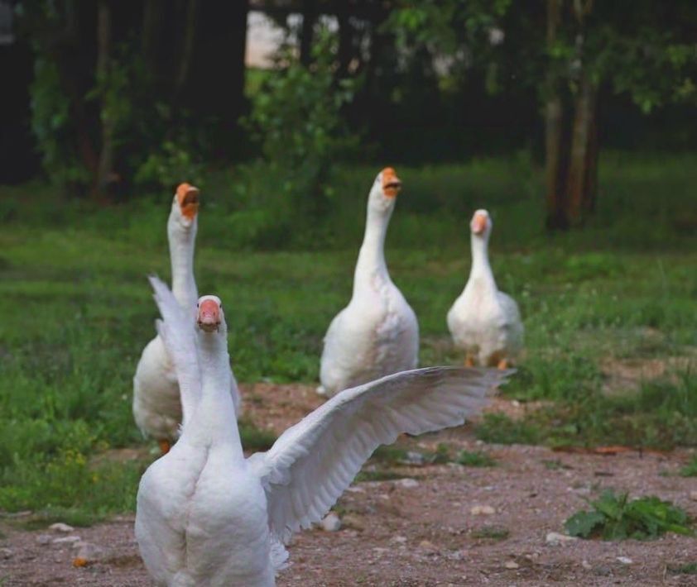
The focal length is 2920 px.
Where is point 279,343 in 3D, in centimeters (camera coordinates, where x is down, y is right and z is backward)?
(35, -49, -2056)

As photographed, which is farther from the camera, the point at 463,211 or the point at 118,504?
the point at 463,211

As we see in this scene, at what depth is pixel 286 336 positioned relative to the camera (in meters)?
20.9

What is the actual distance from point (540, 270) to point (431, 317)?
4.02 meters

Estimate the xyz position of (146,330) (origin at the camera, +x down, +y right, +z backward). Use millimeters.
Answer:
(269, -1478, -21328)

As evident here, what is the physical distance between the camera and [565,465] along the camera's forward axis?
15711 mm

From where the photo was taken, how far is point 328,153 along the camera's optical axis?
30844 mm

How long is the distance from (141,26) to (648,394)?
67.5 feet

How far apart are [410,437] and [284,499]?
657 cm

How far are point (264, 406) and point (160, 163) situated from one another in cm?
1599

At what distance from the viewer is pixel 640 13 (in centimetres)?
2886

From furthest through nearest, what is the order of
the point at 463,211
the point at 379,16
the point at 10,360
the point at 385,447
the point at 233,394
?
the point at 379,16
the point at 463,211
the point at 10,360
the point at 385,447
the point at 233,394

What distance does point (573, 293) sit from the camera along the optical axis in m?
24.5

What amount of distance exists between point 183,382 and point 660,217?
70.0ft

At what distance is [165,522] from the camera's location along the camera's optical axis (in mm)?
9234

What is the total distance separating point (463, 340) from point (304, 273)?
780cm

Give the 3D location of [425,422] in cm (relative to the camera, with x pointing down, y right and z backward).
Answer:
(46, 28, -1039)

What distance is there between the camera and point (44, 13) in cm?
3437

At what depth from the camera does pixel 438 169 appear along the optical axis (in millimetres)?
41656

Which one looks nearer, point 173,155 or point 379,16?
point 173,155

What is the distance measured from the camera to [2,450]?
15102 millimetres

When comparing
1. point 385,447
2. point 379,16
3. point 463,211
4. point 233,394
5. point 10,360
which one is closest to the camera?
point 233,394

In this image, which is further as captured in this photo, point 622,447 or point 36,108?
point 36,108
